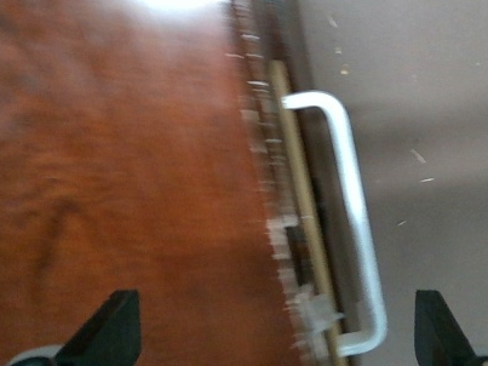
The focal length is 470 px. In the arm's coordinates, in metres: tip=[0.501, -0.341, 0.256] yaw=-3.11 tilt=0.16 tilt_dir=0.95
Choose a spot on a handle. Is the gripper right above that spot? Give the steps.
Handle: pixel (356, 205)
Where the gripper would land: (305, 201)
Gap right in the image ≈ 0.028 m
Gap up in the image ≈ -0.009 m
Image right, in the arm's axes = (cos(yaw), sin(yaw)) = (cos(-3.11), sin(-3.11)) = (-1.000, -0.032)
Image up, in the arm's axes = (-sin(yaw), cos(yaw)) = (0.032, -1.000)
Move = gap right × image right + gap up × image up = 0.028 × (-1.000, -0.032) + (-0.009) × (0.032, -1.000) = (-0.028, 0.008) m
New position = tip + move = (0.501, -0.341) + (-0.028, 0.008) = (0.473, -0.333) m
Length of the move = √((-0.028)² + 0.008²) = 0.029 m
Lined up (within 0.02 m)? 0.029 ≥ 0.02, so no
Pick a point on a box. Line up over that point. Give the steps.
Box: pixel (75, 169)
Where the gripper would land: (305, 201)
Gap right in the image ≈ -0.108 m
Gap up in the image ≈ 0.028 m
Image right, in the arm's axes = (cos(yaw), sin(yaw)) = (cos(-3.11), sin(-3.11)) = (-1.000, -0.032)
Image up, in the arm's axes = (-sin(yaw), cos(yaw)) = (0.032, -1.000)
Move = gap right × image right + gap up × image up = -0.108 × (-1.000, -0.032) + 0.028 × (0.032, -1.000) = (0.109, -0.025) m
New position = tip + move = (0.501, -0.341) + (0.109, -0.025) = (0.610, -0.366) m
Length of the move = √(0.109² + (-0.025)²) = 0.112 m
Lined up to begin with (within 0.02 m)? 0.112 ≥ 0.02, so no
